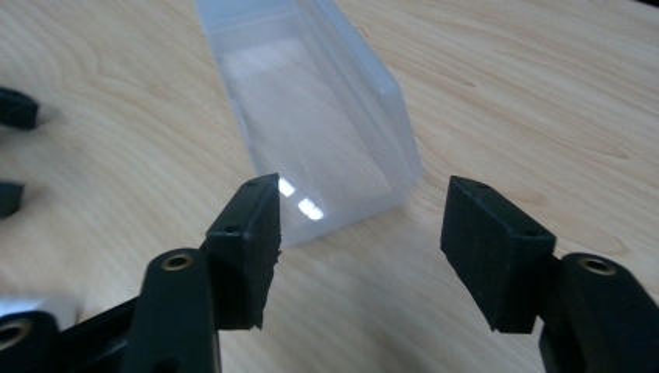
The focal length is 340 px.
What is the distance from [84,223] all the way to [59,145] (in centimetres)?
6.6

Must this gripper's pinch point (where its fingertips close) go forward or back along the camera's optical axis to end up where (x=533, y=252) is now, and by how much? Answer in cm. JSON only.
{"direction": "back", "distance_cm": 4.6}

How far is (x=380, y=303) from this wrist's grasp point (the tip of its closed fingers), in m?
0.064

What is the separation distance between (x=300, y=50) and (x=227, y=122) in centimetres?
8.6

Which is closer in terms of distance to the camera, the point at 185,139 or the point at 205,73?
the point at 185,139

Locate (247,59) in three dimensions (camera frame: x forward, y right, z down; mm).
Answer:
(251, -60, -94)

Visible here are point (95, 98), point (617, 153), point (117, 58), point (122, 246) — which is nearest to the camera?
point (122, 246)

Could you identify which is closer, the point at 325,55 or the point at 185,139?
the point at 185,139

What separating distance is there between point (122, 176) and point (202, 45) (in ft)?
0.411

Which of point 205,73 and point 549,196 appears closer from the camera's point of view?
point 549,196

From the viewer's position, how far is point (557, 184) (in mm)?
189

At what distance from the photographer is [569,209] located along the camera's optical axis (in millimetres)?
180

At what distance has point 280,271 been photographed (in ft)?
0.533

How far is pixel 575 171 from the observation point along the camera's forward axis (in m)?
0.194

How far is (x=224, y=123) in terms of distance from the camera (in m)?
0.215

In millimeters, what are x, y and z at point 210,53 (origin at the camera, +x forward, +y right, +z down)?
(255, -90, -101)

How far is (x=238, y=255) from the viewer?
68 mm

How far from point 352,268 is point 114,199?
0.135m

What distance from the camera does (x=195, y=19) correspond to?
281 millimetres

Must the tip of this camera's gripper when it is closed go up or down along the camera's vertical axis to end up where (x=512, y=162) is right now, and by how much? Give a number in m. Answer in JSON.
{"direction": "up", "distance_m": 0.020}

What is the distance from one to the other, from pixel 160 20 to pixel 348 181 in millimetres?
223

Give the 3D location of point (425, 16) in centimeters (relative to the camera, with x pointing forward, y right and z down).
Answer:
(28.2, 8.1, -14.3)

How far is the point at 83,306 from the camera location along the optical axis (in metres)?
0.154

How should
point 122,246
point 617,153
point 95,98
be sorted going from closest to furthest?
point 122,246 → point 617,153 → point 95,98

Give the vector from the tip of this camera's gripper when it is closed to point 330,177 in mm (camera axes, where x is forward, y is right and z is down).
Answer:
(79, -8, -11)

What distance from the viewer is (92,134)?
212 mm

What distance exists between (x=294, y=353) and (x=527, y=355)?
0.323 ft
